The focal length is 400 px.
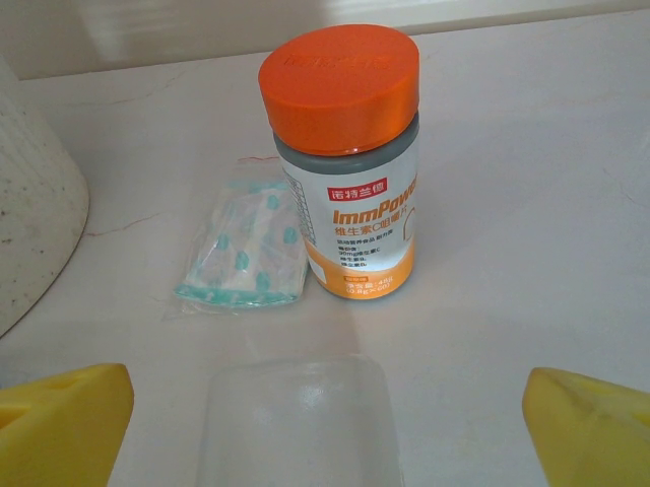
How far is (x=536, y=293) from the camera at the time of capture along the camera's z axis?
0.182 metres

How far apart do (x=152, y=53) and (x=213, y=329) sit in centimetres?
34.7

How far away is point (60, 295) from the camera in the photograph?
22.2 centimetres

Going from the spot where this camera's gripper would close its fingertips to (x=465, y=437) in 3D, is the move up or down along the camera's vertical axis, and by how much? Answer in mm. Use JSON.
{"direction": "down", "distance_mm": 39}

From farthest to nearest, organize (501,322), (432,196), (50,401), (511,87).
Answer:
1. (511,87)
2. (432,196)
3. (501,322)
4. (50,401)

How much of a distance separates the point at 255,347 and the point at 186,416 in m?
0.040

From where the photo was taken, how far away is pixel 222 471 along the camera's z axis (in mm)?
153

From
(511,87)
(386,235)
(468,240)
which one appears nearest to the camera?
(386,235)

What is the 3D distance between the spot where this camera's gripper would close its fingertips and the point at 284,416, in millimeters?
80

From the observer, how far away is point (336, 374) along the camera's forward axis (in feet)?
0.562

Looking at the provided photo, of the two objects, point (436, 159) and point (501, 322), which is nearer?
point (501, 322)

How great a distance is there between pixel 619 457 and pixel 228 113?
319 mm

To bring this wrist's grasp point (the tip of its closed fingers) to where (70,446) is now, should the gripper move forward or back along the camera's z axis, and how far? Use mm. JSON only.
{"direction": "back", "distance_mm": 21}

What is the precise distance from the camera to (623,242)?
0.632 feet

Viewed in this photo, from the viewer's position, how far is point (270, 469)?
0.151 meters

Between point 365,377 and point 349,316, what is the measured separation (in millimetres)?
31

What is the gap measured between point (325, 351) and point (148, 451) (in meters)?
0.083

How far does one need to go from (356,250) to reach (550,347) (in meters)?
0.092

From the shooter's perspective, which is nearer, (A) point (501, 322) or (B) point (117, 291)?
(A) point (501, 322)

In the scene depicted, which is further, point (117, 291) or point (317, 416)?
point (117, 291)

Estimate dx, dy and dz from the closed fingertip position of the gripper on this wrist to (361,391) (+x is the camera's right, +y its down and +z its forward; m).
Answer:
(0.014, 0.028, 0.071)

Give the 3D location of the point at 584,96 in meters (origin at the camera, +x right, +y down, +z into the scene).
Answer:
(0.182, -0.102, 0.275)

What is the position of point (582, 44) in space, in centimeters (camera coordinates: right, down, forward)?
(21.0, -16.2, 32.0)

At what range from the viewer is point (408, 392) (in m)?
0.162

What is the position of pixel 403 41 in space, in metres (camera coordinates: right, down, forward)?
(0.025, -0.063, 0.124)

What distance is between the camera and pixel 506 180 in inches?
9.14

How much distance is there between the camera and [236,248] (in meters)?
0.219
